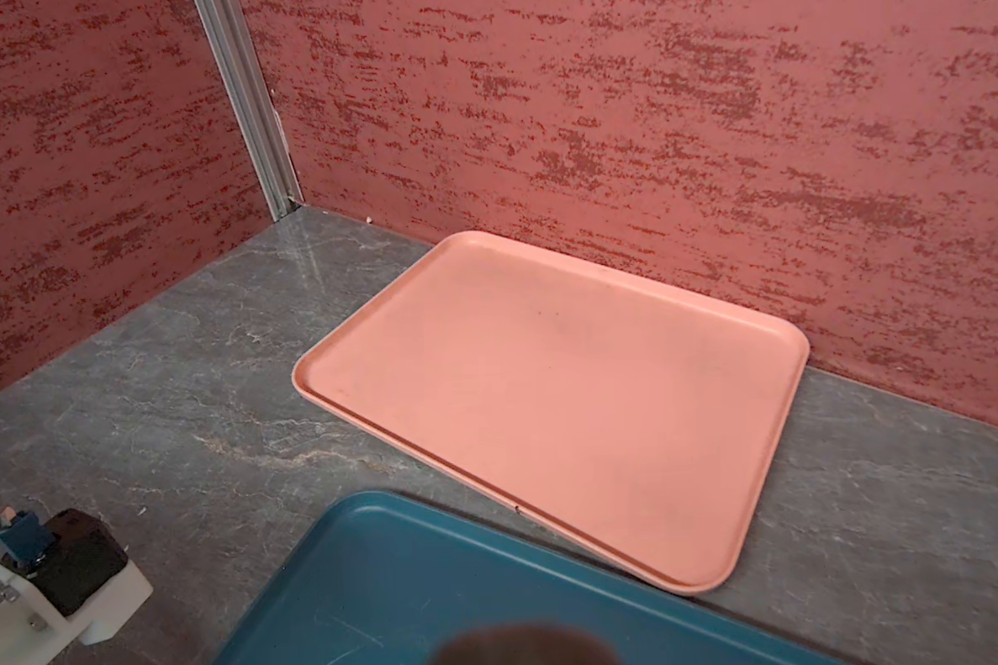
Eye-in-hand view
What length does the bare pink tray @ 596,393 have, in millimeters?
384 millimeters
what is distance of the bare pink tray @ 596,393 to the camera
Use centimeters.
46.1 centimeters
